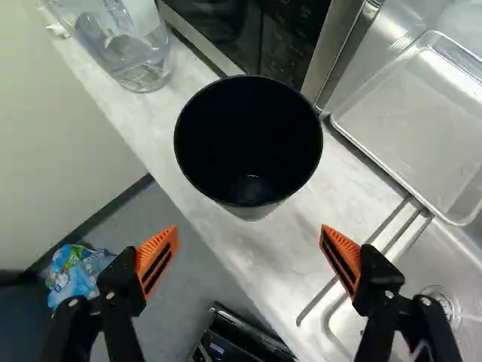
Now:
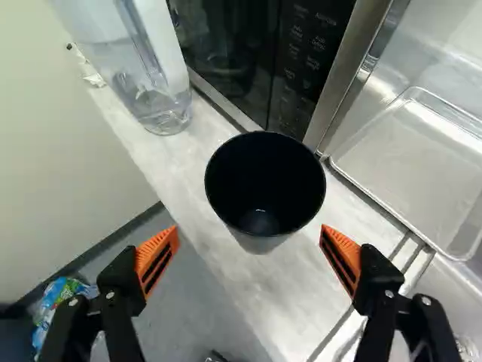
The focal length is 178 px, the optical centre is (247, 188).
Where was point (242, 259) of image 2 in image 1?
[234, 225]
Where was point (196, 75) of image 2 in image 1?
[174, 13]
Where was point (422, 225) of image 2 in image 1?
[423, 188]
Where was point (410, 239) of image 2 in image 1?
[408, 203]
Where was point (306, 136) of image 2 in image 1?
[303, 88]
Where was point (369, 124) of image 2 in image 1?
[378, 76]
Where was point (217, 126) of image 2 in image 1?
[203, 79]
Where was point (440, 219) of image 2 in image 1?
[442, 182]
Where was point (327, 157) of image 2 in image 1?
[328, 115]
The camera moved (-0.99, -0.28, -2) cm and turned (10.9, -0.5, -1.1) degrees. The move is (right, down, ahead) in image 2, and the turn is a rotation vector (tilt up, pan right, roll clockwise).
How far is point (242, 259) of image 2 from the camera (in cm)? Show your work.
Match in image 1: (234, 225)
Lens distortion: small
With the camera's turn undone = (234, 225) rotated by (-10.9, 0.5, 1.1) degrees = (234, 262)
Disparity in x = 234 − 242 = -8 px, too small to triangulate
Estimated depth ≈ 25.9 cm
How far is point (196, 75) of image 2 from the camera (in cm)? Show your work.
Match in image 1: (174, 13)
Lens distortion: small
With the camera's turn undone = (174, 13) rotated by (-10.9, 0.5, 1.1) degrees = (189, 69)
Disparity in x = 189 − 196 = -7 px, too small to triangulate
Estimated depth ≈ 33.6 cm
